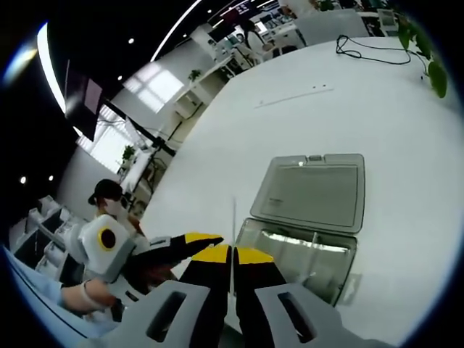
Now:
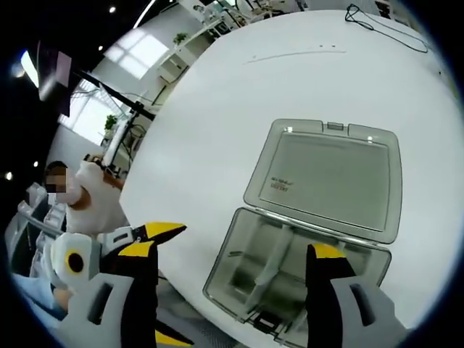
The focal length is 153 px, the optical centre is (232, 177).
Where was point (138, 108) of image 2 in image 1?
[160, 143]
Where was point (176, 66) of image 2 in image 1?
[191, 102]
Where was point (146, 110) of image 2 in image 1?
[166, 145]
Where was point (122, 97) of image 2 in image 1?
[146, 132]
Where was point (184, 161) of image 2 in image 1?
[204, 191]
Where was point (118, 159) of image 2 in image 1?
[137, 189]
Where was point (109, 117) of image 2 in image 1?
[127, 147]
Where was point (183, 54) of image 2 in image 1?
[198, 91]
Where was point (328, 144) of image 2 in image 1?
[311, 171]
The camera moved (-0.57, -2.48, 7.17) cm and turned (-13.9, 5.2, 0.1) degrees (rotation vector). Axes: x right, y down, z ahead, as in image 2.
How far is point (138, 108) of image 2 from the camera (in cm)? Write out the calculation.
Match in image 1: (160, 143)
Lens distortion: too large to triangulate
Depth ≈ 67.5 cm
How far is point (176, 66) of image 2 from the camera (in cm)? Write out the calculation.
Match in image 1: (191, 102)
Lens distortion: too large to triangulate
Depth ≈ 331.4 cm
